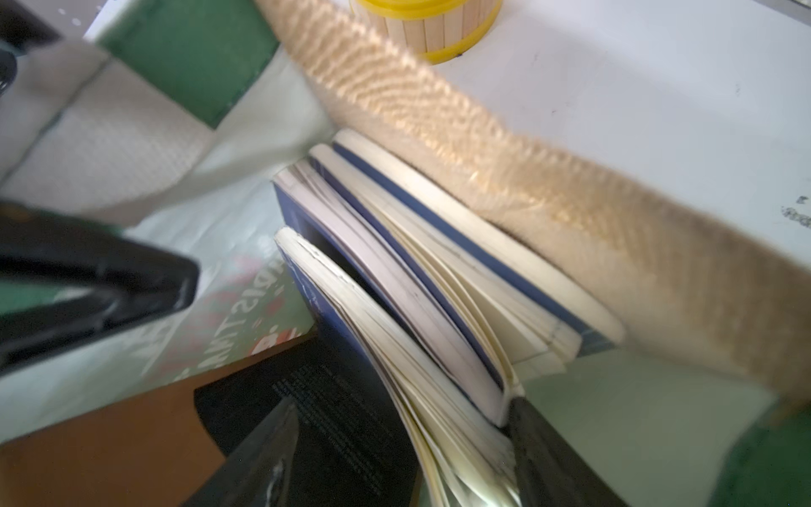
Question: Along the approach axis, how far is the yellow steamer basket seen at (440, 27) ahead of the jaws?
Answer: 25.3 cm

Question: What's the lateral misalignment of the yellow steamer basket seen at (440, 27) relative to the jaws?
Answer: Right: 3.1 cm

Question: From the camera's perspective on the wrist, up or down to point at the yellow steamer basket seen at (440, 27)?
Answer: Up

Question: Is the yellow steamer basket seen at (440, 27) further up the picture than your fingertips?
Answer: Yes

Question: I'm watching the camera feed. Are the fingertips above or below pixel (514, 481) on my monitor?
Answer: Above

